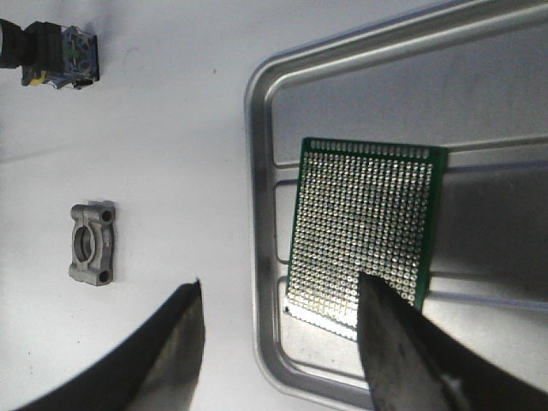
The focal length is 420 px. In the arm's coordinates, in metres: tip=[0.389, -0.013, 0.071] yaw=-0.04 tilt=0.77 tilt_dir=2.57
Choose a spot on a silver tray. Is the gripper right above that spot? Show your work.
Silver tray: at (454, 77)
Spot straight below the gripper: (384, 272)
Gap right in the image: about 0.028 m
Gap up in the image: about 0.072 m
Image right, in the arm's axes = (cos(yaw), sin(yaw)) = (cos(-0.04), sin(-0.04)) = (0.999, -0.040)
Image up, in the arm's axes = (-sin(yaw), cos(yaw)) = (0.040, 0.999)
Move = gap right * image right + gap up * image up = 0.028 * (0.999, -0.040) + 0.072 * (0.040, 0.999) = (0.031, 0.071) m
New position = tip + move = (0.389, -0.013) + (0.031, 0.071) = (0.420, 0.058) m
Length of the move = sqrt(0.031^2 + 0.071^2) = 0.077 m
Lined up (within 0.02 m)? 0.077 >= 0.02, so no
